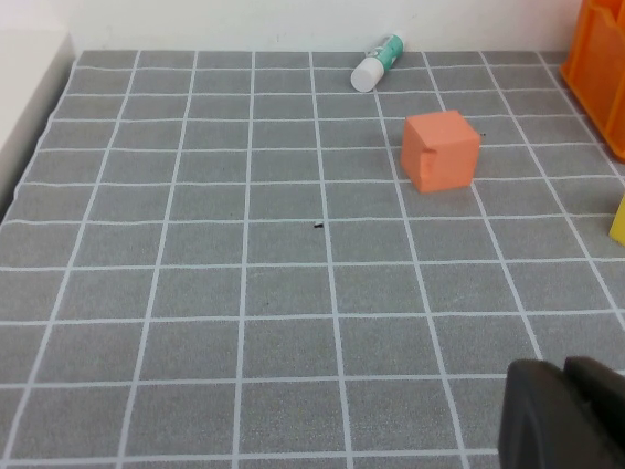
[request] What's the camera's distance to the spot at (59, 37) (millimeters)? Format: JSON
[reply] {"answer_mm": 563}
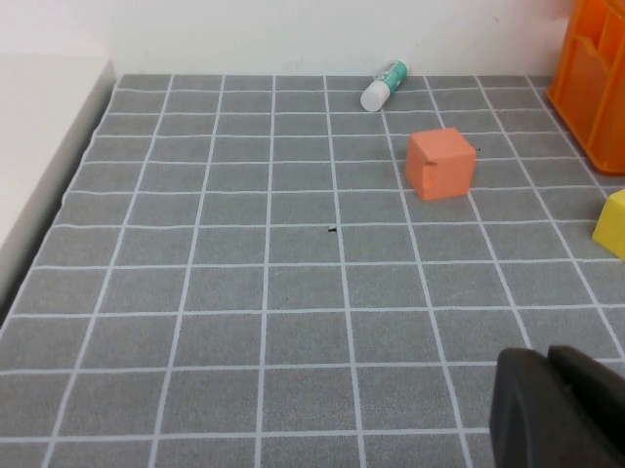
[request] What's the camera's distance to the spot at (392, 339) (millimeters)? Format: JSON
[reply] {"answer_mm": 332}
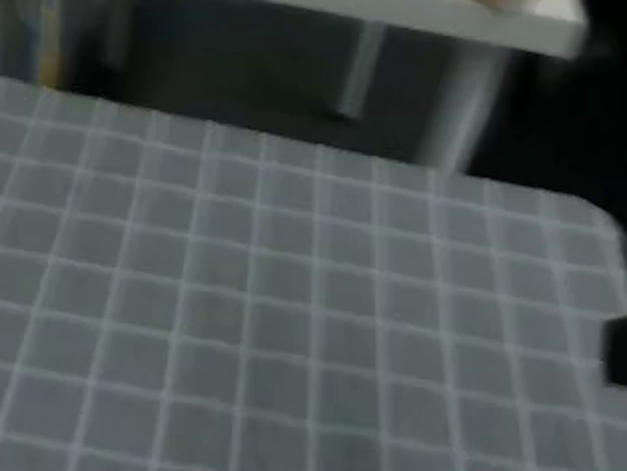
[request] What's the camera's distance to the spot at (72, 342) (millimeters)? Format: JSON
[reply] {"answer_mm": 700}
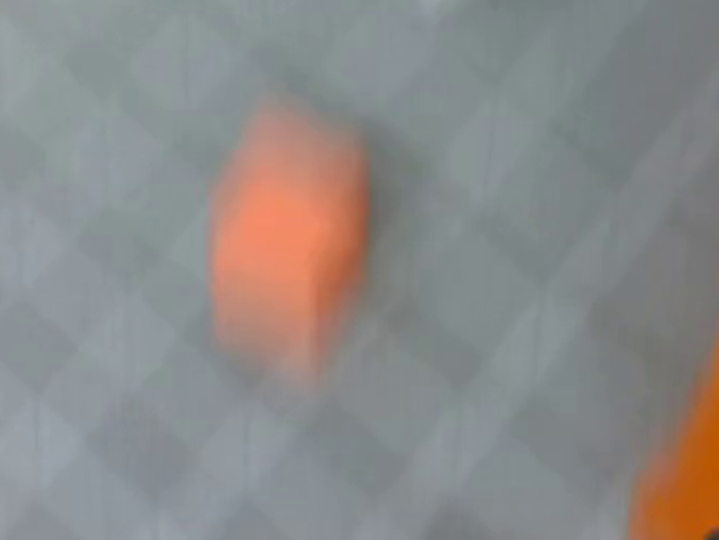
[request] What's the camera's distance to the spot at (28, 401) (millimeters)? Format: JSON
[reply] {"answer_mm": 368}
